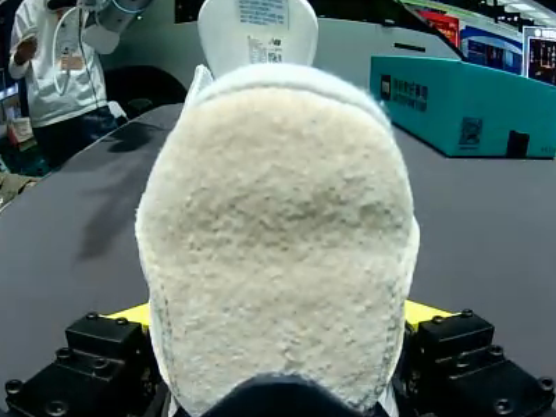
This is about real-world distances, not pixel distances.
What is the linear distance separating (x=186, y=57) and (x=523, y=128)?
2.527 meters

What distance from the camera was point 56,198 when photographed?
0.959 ft

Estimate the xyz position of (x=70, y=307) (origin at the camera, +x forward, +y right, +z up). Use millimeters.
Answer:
(147, -132, -65)

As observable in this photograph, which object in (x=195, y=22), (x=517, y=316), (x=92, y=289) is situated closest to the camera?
(x=517, y=316)

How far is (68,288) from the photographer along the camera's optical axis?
0.162 metres

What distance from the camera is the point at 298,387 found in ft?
0.173

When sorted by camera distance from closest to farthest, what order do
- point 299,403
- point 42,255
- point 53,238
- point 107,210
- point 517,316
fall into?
point 299,403
point 517,316
point 42,255
point 53,238
point 107,210

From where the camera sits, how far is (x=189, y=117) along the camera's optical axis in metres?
0.057

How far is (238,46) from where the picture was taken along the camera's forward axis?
143 millimetres

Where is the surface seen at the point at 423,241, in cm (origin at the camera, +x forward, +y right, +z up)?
(20.5, 11.0, -2.6)

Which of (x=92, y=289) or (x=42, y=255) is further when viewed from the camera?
(x=42, y=255)

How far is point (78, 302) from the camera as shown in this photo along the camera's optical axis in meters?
0.152

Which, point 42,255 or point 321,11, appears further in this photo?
point 321,11

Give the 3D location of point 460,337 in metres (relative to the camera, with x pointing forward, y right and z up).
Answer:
(0.064, 0.050, -0.036)

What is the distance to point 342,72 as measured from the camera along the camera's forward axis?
2363 millimetres

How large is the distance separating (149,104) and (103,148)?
2.248 m

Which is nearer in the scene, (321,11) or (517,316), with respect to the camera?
(517,316)

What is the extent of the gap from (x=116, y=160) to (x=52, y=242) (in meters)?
0.224

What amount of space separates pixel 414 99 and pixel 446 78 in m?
0.106

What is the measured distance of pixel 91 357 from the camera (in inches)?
2.38

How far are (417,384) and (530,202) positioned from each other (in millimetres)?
304

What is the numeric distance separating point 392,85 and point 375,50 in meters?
2.198

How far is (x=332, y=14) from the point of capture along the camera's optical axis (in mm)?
2165
